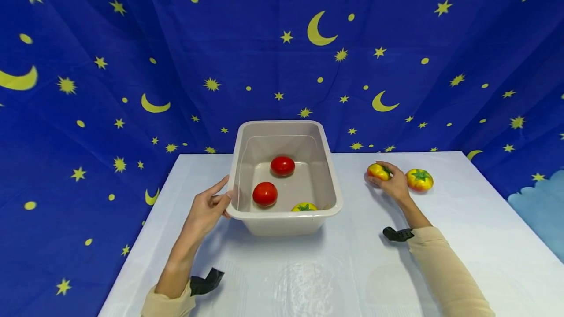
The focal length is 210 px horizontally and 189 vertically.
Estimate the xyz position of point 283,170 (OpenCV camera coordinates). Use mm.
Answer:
(1, 43, 653)

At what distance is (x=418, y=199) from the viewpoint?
1.991 feet

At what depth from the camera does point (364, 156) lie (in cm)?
73.4

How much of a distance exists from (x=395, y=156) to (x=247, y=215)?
1.910 ft

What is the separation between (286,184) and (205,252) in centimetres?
29.3

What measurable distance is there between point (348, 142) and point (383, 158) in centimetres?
14.3

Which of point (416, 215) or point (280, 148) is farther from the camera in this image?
point (280, 148)

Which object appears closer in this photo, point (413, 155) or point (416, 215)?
point (416, 215)

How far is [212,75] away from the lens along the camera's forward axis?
0.50 metres

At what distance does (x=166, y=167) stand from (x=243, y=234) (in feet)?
1.20

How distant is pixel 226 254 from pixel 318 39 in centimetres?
58.3

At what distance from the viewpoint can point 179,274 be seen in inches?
13.02

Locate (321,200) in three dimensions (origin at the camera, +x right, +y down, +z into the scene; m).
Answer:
(0.104, 0.129, 0.577)

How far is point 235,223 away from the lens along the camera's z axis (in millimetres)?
547

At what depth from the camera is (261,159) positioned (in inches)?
27.12

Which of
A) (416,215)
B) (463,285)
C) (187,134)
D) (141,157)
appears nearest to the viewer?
(463,285)

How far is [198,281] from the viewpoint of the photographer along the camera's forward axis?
0.36m

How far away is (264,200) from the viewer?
0.56 m

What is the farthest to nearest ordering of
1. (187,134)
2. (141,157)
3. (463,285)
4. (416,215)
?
(187,134) → (141,157) → (416,215) → (463,285)

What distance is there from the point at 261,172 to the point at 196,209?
326 millimetres

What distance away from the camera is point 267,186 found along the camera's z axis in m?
0.56

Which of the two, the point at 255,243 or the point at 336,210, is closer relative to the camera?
the point at 336,210

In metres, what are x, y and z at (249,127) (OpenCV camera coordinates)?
(-0.096, -0.096, 0.586)
